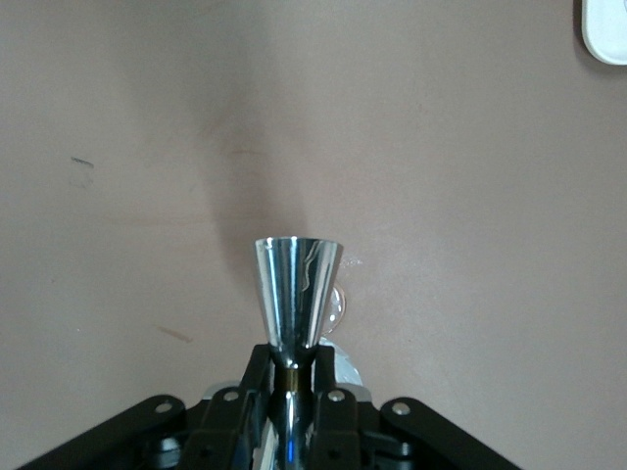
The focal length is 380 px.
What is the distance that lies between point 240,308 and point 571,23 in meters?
0.37

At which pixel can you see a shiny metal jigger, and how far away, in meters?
[297, 290], 0.143 meters

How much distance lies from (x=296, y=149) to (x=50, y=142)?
0.704 feet

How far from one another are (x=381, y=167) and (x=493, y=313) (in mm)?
177

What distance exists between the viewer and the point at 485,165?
0.33 meters

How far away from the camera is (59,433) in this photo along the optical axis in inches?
15.92

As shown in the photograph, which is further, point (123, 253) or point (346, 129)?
point (123, 253)

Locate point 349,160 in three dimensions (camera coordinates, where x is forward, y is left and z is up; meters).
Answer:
(0.327, -0.028, 0.068)

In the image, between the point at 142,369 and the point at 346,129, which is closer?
the point at 346,129

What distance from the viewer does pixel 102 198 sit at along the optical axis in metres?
0.34

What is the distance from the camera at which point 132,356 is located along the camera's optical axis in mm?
380

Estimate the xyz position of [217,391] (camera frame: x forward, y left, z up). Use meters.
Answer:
(0.124, 0.033, -0.050)

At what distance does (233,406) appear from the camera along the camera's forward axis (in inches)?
4.41

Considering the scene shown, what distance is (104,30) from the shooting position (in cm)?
30.5

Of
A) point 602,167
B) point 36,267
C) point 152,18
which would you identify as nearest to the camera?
point 152,18

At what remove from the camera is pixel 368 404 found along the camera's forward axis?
123 mm

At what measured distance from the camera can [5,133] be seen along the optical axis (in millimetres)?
326

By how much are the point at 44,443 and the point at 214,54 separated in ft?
1.44
